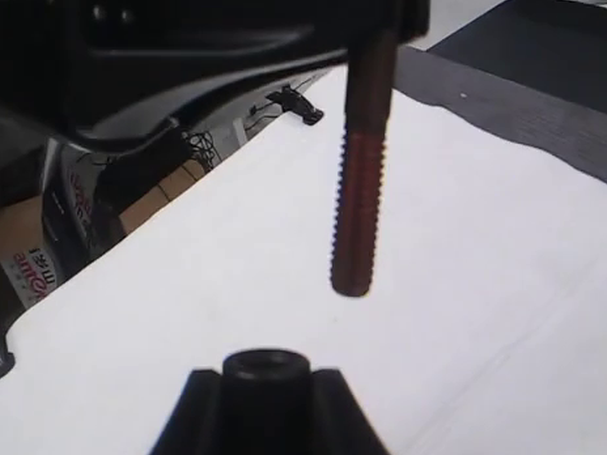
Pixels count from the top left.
**is the spot at pixel (506, 137) nearer to camera compared to the bolt at (357, 182)
Answer yes or no.**
no

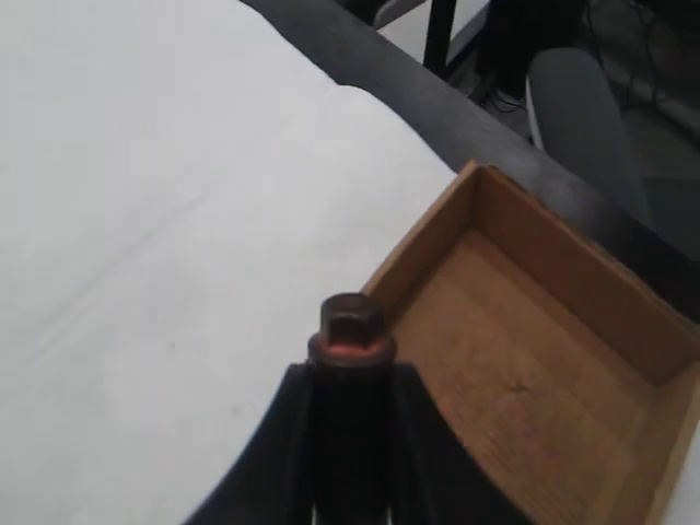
**is the spot at pixel (310, 188) nearer to camera compared to the bolt at (350, 323)
Answer yes or no.**
no

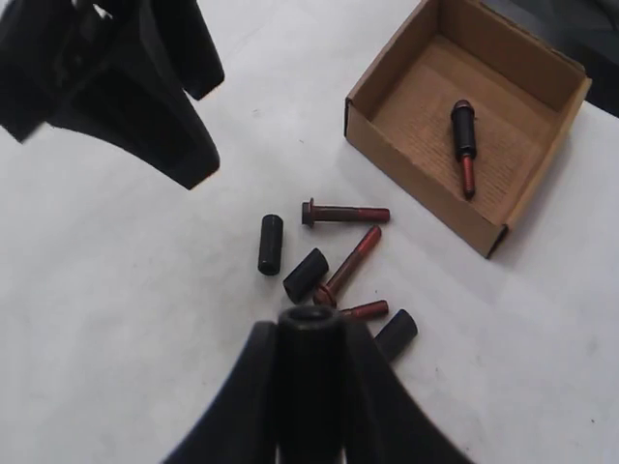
**is the spot at pixel (557, 125) nearer to camera compared to the black sleeve at (309, 317)
Answer yes or no.**
no

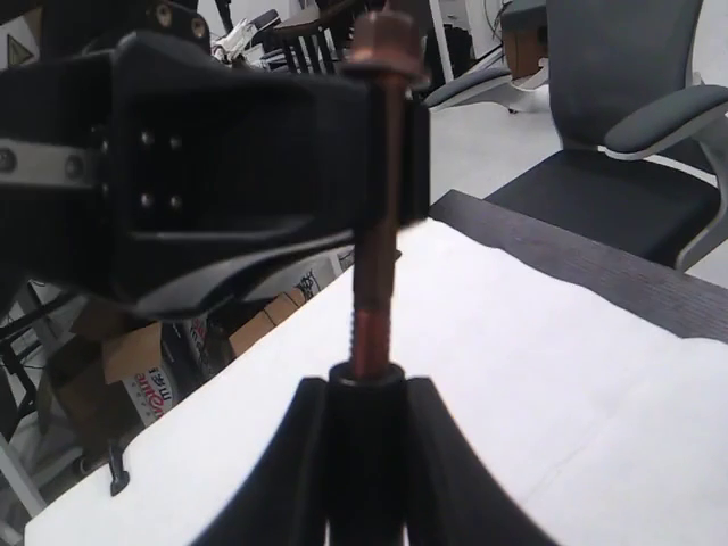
**is the long rusty-brown metal bolt at (374, 267) nearer to camera compared to the spot at pixel (585, 176)
Answer yes or no.**
yes

